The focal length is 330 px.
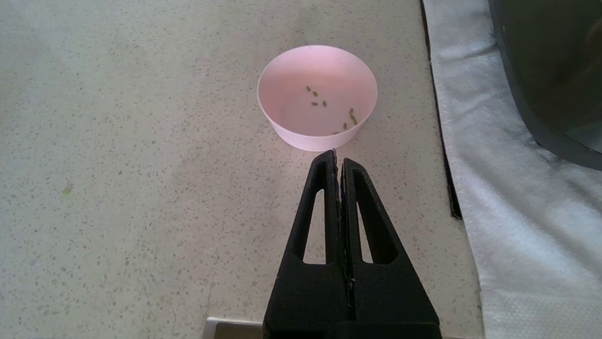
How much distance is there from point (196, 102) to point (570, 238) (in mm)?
388

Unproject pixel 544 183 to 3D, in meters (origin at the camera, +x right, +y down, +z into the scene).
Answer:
(0.231, 0.013, 0.312)

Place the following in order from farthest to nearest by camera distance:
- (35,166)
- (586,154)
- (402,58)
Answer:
(402,58) → (35,166) → (586,154)

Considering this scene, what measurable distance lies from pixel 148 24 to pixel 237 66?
146 millimetres

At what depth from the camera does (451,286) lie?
27.5 centimetres

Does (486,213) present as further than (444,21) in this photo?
No

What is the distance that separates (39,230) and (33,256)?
0.079 ft

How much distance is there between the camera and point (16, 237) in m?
0.298

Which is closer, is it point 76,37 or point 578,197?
point 578,197

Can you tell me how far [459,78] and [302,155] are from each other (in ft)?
0.675

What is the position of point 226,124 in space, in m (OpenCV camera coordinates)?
(-0.080, -0.048, 0.358)

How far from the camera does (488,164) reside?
1.063ft

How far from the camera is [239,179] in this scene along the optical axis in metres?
0.325

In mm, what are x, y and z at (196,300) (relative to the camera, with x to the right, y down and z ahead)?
(-86, 108, 270)

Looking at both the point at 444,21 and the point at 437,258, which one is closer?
the point at 437,258

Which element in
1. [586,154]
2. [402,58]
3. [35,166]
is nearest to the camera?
[586,154]

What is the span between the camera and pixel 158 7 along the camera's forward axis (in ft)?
1.509

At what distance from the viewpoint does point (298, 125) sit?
1.162 feet

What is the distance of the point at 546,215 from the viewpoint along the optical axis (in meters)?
0.296

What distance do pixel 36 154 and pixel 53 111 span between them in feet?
0.183

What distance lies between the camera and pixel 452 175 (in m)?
0.320

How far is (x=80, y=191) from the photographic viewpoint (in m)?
0.319

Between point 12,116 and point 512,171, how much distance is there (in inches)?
20.92
